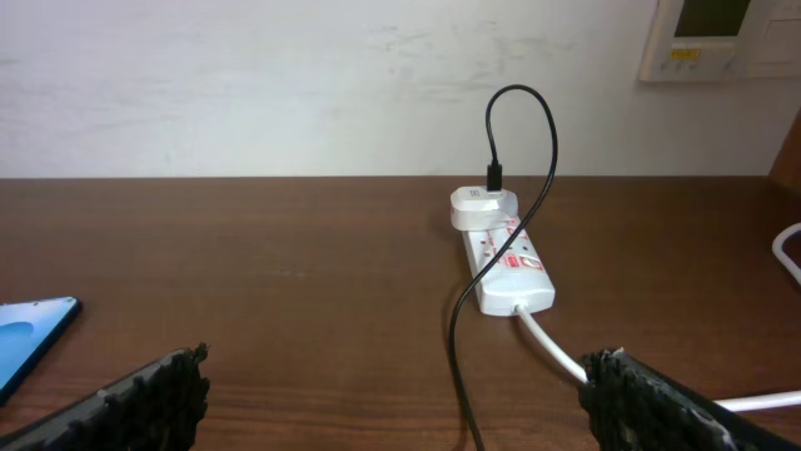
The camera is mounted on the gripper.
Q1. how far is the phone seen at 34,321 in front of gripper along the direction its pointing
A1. 20.0 centimeters from the fingertips.

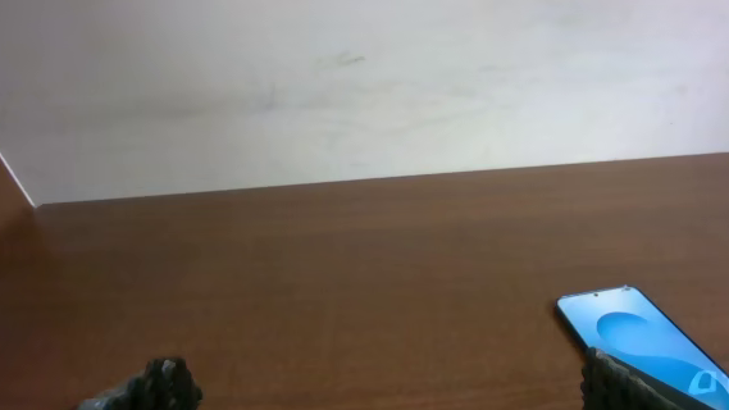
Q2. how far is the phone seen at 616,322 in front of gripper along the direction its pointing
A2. 18.6 centimeters from the fingertips.

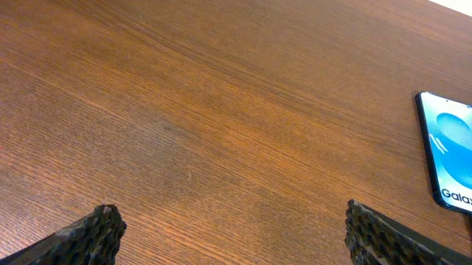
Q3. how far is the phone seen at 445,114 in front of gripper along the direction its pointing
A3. 20.4 centimeters from the fingertips.

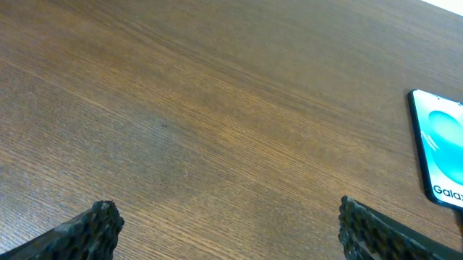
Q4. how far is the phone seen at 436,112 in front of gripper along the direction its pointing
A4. 20.3 centimeters from the fingertips.

